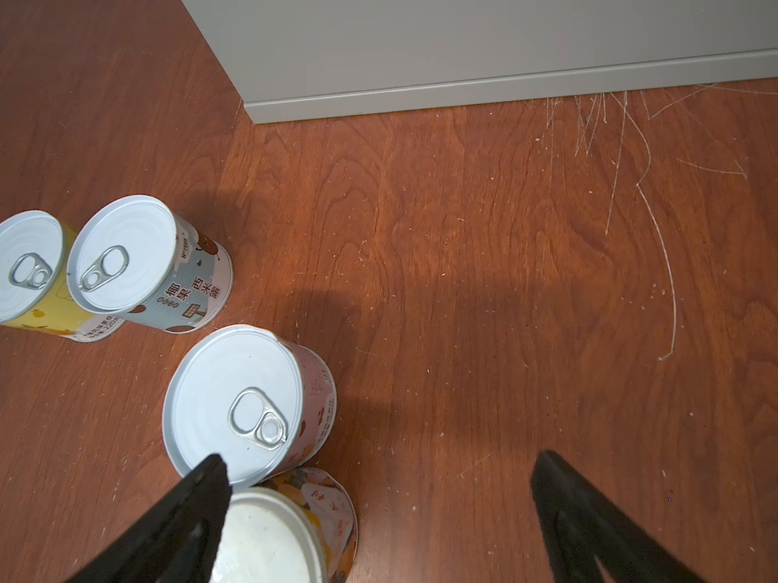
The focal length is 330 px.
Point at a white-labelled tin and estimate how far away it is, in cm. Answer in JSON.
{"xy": [150, 272], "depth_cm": 19.6}
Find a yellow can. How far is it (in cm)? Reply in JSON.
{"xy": [14, 288], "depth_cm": 20.9}
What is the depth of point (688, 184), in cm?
22.4
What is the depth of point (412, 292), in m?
0.231
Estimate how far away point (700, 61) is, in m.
0.232
